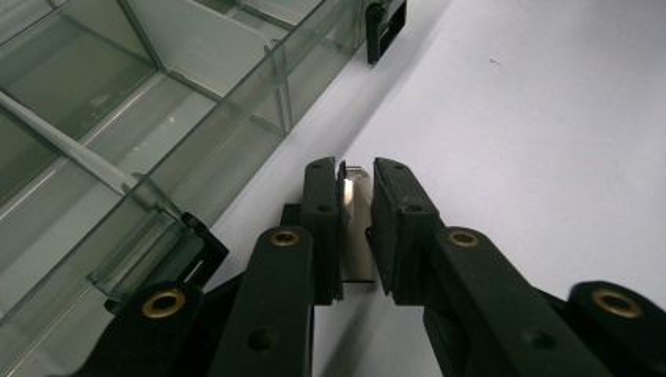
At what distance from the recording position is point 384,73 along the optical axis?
5.53 inches

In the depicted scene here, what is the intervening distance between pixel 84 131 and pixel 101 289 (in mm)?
82

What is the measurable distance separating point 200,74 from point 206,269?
2.92 inches

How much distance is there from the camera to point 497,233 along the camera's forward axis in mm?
109

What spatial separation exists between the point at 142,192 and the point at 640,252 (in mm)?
143

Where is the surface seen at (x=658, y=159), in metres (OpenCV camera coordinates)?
(0.118, -0.011, 0.122)

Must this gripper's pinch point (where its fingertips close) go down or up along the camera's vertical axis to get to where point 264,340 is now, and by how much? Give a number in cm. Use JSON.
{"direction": "down", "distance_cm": 1.6}

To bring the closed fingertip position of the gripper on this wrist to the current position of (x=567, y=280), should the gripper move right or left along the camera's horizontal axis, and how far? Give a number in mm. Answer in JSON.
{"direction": "right", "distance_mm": 61}

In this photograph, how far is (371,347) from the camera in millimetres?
94

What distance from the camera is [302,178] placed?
0.118 m

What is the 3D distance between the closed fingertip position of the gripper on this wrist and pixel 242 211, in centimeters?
4.0

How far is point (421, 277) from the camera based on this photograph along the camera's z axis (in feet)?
0.219

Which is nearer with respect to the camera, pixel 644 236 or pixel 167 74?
pixel 644 236

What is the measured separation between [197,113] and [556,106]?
0.140m

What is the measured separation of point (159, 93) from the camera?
13.5cm

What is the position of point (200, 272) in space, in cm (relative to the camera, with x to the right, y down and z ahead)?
(-3.6, 2.3, 9.3)

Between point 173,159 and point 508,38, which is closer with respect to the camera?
point 173,159

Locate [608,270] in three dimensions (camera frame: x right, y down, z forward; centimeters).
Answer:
(8.5, 2.5, 10.4)

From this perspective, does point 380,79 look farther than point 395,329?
Yes

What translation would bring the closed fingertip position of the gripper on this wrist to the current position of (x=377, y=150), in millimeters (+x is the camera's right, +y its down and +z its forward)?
(6, -16, 12)

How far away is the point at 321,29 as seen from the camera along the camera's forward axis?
0.336 ft

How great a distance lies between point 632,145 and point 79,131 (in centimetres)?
20.3

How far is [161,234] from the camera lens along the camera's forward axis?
7.6cm

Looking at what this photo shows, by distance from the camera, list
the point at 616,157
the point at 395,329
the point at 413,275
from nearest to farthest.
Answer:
the point at 413,275 < the point at 395,329 < the point at 616,157

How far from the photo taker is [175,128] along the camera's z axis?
5.03 inches

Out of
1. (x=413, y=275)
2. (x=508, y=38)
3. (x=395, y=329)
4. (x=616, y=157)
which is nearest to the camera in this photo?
(x=413, y=275)

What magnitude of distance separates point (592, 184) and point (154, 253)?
0.138m
